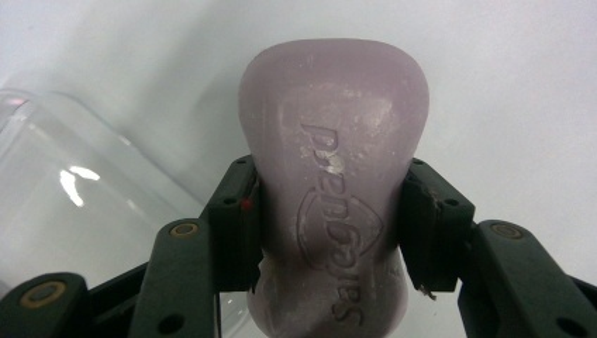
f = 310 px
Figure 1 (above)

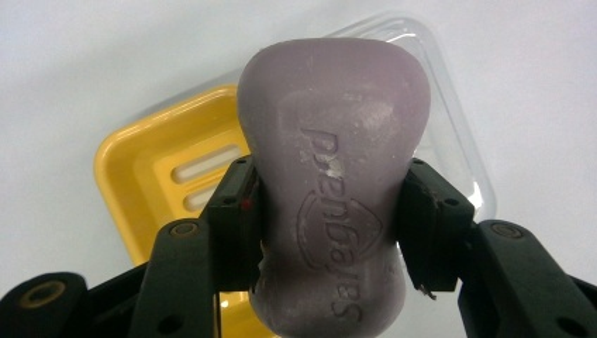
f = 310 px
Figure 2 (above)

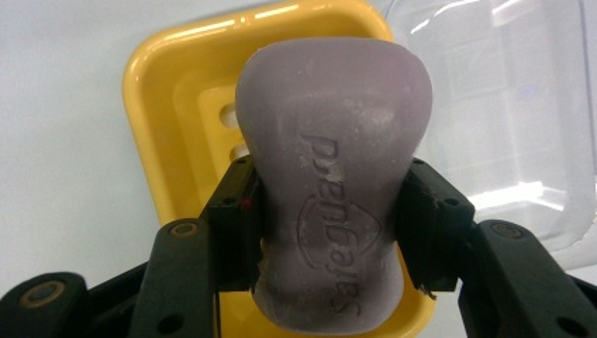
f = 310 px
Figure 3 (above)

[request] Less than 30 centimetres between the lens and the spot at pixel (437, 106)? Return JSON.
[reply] {"result": true}
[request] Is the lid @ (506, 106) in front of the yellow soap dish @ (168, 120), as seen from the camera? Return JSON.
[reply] {"result": false}
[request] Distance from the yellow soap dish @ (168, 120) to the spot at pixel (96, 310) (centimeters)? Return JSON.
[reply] {"result_cm": 6.8}
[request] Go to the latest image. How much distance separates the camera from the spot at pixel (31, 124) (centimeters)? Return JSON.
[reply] {"result_cm": 13.5}
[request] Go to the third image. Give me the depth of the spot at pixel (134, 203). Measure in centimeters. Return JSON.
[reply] {"result_cm": 14.2}
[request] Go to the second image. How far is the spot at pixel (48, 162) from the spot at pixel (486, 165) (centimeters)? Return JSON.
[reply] {"result_cm": 26.4}
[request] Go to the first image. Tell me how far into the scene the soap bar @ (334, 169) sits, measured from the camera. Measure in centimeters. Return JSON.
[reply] {"result_cm": 7.5}
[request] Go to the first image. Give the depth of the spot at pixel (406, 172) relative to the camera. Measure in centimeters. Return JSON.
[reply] {"result_cm": 8.4}
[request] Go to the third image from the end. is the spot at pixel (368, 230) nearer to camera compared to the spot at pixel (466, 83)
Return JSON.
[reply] {"result": true}
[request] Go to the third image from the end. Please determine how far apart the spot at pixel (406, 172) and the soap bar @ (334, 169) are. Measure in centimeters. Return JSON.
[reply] {"result_cm": 2.3}
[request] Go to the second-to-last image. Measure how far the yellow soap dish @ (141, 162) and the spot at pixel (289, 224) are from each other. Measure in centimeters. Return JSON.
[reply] {"result_cm": 12.2}
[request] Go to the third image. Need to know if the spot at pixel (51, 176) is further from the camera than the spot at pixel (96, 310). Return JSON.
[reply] {"result": true}
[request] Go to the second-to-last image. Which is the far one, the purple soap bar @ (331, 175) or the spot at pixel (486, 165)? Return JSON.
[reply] {"result": "spot at pixel (486, 165)"}
